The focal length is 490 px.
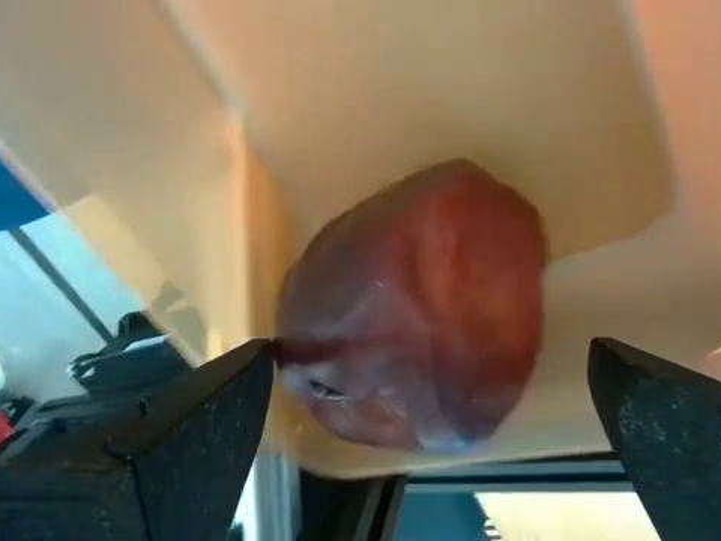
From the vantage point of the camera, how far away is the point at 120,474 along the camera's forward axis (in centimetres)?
5.7

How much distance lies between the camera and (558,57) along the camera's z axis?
123 mm

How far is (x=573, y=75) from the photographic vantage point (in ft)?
0.406

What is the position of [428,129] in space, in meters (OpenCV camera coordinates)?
(0.021, -0.042, 0.145)

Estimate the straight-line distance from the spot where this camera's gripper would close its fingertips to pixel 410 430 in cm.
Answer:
1.8

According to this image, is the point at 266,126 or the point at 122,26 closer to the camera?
the point at 122,26

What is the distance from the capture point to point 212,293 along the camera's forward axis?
0.155m

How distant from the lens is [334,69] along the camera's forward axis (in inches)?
5.67

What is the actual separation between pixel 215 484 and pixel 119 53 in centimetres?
12.0

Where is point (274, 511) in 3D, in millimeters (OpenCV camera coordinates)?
(-26, 74, 150)

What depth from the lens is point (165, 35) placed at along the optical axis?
14.9 cm

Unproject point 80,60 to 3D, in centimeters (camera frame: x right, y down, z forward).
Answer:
(-7.3, -5.5, 12.9)

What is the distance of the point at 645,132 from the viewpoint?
12.5 cm

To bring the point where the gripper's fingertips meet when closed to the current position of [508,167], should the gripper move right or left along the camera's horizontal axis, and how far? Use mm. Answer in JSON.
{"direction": "right", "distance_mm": 29}

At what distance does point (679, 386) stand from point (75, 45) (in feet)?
0.513

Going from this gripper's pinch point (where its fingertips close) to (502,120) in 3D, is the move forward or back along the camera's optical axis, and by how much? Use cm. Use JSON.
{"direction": "forward", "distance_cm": 2.8}

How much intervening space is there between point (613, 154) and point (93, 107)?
0.462 feet

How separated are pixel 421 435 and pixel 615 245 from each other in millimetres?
86

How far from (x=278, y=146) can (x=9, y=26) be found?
0.075 m

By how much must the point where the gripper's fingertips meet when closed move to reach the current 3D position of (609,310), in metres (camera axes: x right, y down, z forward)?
(0.056, -0.007, 0.028)

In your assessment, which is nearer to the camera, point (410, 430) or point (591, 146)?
point (410, 430)

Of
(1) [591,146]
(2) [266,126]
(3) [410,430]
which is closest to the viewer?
(3) [410,430]

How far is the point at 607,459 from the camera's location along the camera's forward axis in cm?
19.0

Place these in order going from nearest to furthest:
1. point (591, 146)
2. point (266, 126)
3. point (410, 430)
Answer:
point (410, 430), point (591, 146), point (266, 126)

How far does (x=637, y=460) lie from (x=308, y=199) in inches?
4.99

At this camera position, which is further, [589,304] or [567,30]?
[589,304]

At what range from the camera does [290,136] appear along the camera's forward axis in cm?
16.2
